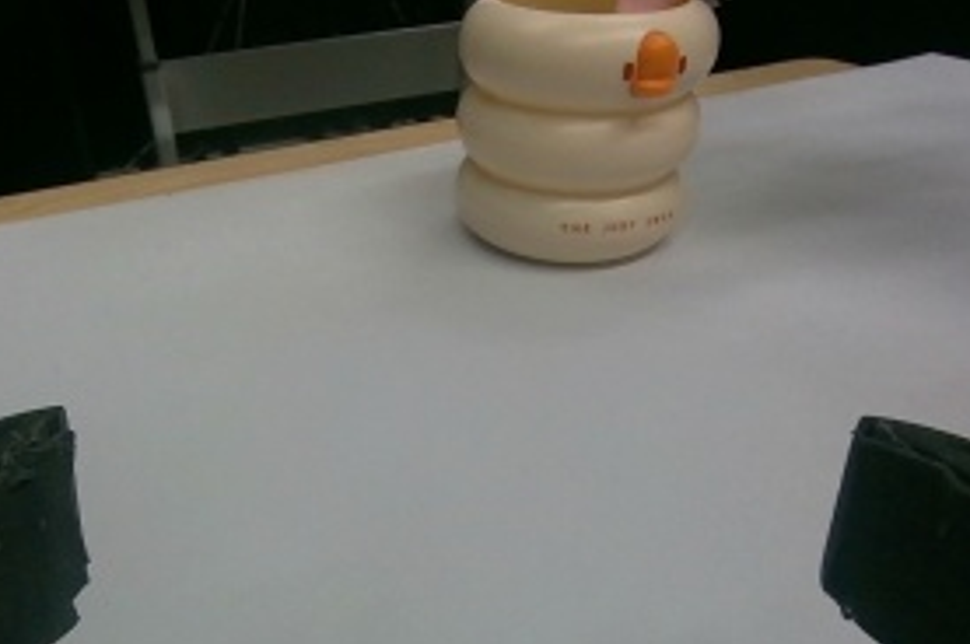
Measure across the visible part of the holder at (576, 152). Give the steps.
True size ≈ 9.7 cm
Edges: (460, 129), (698, 129)
Size in pixels = 698 − 460 = 238 px
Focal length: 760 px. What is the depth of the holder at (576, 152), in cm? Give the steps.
Distance = focal length × true size / size in pixels = 760 × 9.7 / 238 = 31.0 cm
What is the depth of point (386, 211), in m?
0.383
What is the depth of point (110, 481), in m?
0.232
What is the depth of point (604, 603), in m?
0.191
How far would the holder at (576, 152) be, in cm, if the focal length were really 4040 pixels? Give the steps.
Distance = focal length × true size / size in pixels = 4040 × 9.7 / 238 = 164.7 cm
